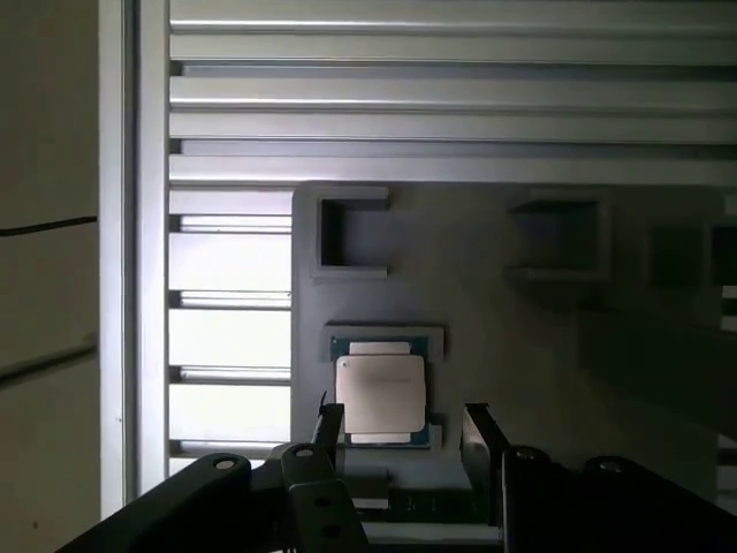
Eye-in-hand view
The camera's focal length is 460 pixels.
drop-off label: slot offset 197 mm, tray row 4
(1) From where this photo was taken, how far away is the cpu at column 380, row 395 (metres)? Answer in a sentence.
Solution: Relative to the camera, the cpu at column 380, row 395 sits at a depth of 0.215 meters.
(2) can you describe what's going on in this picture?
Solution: a black two-fingered gripper is open above a dark grey plate with raised brackets on it. a square chip with a silvery metal top sits in one of the brackets. the plate rests on a slotted metal surface, with bright light reflecting off it on the left.
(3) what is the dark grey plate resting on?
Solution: a slotted metal surface
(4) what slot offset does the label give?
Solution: 197 mm
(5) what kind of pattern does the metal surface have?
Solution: straight parallel grooves
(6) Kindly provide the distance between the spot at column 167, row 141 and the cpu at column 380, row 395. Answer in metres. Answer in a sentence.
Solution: The spot at column 167, row 141 and the cpu at column 380, row 395 sit about 0.169 meters from each other.
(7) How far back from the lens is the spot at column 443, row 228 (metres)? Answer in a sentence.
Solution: The range from the camera to the spot at column 443, row 228 is 0.227 meters.
